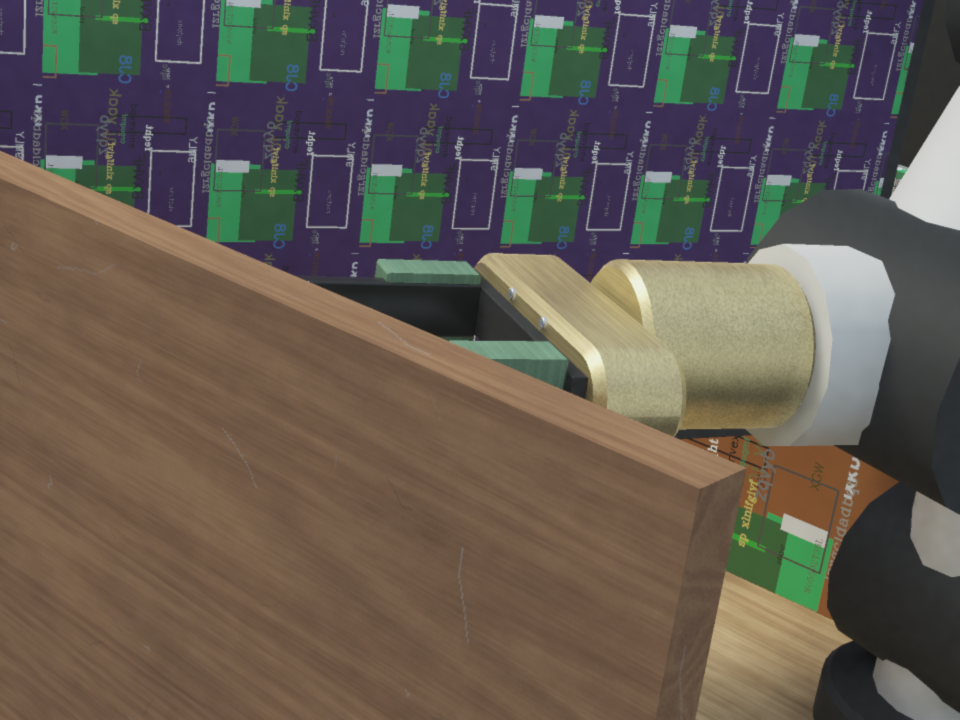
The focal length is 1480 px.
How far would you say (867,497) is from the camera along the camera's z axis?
0.989m

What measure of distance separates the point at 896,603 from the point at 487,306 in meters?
0.373

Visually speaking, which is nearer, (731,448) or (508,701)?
(508,701)

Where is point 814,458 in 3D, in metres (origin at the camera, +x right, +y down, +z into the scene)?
(0.229, 0.067, 1.009)

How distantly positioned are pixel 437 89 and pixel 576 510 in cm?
44.3

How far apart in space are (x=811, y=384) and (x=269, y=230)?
302mm

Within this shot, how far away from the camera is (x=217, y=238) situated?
29.35 inches

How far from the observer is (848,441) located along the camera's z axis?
1.996 feet

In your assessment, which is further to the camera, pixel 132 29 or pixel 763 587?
pixel 763 587

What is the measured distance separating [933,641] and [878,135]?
29.7 centimetres

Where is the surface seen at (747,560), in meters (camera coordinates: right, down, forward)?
(0.192, 0.144, 1.060)

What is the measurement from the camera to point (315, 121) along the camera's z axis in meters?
0.743

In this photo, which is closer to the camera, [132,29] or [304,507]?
[304,507]

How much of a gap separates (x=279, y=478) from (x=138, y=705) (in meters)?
0.126

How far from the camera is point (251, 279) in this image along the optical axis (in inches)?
17.05

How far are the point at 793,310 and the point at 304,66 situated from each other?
287mm

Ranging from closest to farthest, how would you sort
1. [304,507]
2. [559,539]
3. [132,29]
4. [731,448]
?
[559,539]
[304,507]
[132,29]
[731,448]

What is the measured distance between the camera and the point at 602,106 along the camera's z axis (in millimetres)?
803

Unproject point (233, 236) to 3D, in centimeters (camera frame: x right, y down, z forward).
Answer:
(-12.5, -6.3, 74.8)

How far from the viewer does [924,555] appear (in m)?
0.831

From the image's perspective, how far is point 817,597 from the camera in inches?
40.52

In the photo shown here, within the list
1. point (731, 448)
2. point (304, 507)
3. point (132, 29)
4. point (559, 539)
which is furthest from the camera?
point (731, 448)

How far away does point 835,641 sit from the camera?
3.275ft
